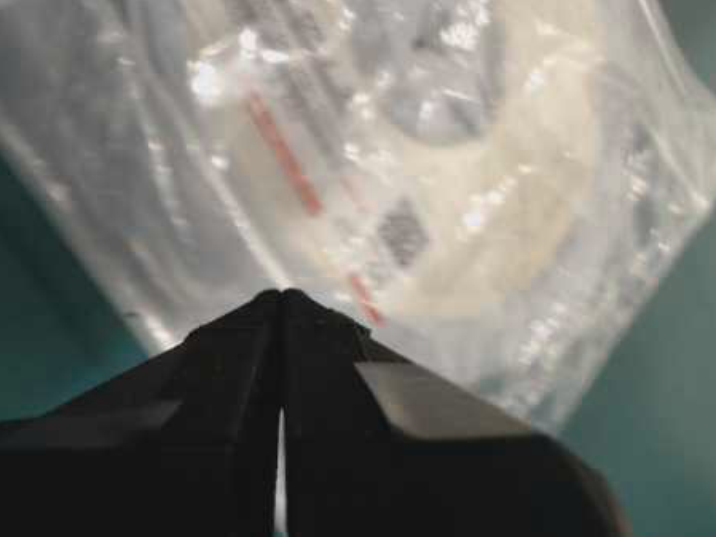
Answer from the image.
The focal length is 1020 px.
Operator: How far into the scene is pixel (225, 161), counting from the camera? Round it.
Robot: roughly 22 centimetres
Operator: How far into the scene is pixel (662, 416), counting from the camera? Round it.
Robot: roughly 34 centimetres
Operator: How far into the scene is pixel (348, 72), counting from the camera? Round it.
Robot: roughly 25 centimetres
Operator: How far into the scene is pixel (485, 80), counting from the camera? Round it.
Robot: roughly 28 centimetres
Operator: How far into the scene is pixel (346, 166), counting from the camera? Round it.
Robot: roughly 24 centimetres
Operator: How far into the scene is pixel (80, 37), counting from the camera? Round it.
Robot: roughly 20 centimetres
